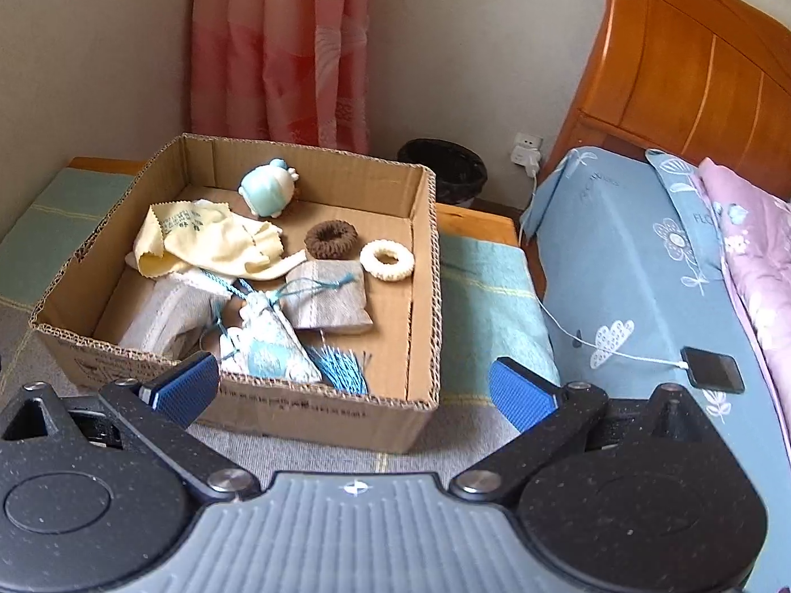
Trimming the picture strip by strip from its top, does the white scrunchie near column 386, row 260 survive longer than the blue tasselled sachet near column 271, row 354?
No.
If the hand sits mid-frame, which side of it, right or left, has less room to spare because of the blue tasselled sachet near column 271, row 354?
Left.
